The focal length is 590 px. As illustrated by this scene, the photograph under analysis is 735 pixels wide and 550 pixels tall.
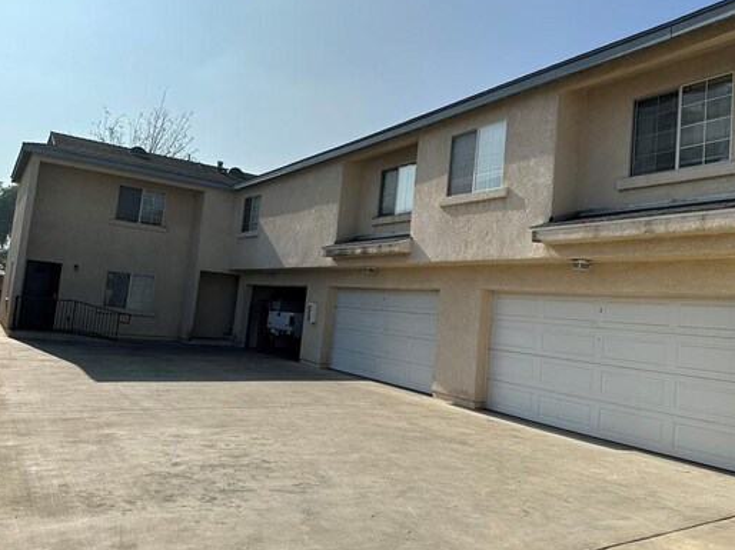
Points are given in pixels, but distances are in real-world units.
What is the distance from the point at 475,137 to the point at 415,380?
216 inches

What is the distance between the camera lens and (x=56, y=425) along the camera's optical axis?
7704mm

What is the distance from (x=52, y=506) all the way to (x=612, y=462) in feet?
21.3

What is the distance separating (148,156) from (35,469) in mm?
19611

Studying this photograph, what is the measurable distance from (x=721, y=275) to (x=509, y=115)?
4.64 meters

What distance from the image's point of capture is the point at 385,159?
49.6 ft

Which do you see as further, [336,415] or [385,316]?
[385,316]

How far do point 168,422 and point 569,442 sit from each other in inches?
231

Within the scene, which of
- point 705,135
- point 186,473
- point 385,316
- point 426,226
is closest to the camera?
point 186,473

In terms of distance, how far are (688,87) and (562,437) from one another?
5666 mm

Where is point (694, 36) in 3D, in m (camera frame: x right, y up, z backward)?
(4.41, 3.22, -7.76)

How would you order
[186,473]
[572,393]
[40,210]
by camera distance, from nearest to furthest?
[186,473], [572,393], [40,210]

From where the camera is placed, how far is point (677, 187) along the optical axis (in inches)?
336

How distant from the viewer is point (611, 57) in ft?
28.8

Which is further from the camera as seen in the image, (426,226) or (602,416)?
(426,226)

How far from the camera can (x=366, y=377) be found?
14.9 m

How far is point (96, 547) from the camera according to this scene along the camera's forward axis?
416 cm

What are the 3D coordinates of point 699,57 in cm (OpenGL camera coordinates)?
(490, 321, -850)

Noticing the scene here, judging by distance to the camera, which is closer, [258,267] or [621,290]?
[621,290]

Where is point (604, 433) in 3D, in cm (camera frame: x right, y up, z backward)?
(373, -250, -931)

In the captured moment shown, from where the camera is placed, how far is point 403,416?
1009 centimetres

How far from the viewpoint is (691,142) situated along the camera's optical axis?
28.0ft

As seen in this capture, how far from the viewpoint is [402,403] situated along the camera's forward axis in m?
11.5
